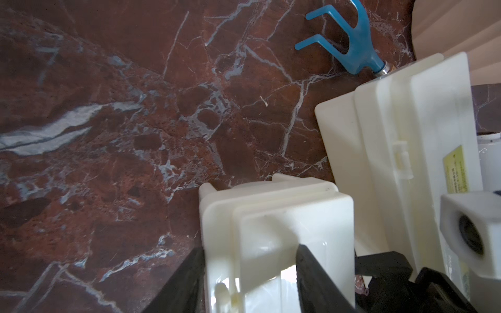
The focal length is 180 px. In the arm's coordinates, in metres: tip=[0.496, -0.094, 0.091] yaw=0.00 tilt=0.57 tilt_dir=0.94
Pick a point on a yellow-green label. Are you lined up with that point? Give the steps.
Yellow-green label: pixel (456, 178)
Spot straight below the gripper: (249, 254)
Offset right in the picture: about 0.184 m
Offset up in the picture: about 0.030 m
Picture right, in the arm's axes = (cos(yaw), sin(yaw)) = (cos(0.00), sin(0.00)) = (1.000, 0.000)
Picture up, in the arm's axes = (-sin(yaw), cos(yaw)) = (0.000, 1.000)
Move = offset right * picture right + offset up * picture up = 0.184 * (1.000, 0.000) + 0.030 * (0.000, 1.000) = (0.184, 0.030) m
Target = tip + move = (0.496, -0.094) + (0.184, 0.030) = (0.680, -0.064) m
Length of the move = sqrt(0.184^2 + 0.030^2) = 0.186 m
Lined up (within 0.02 m)? 0.186 >= 0.02, so no
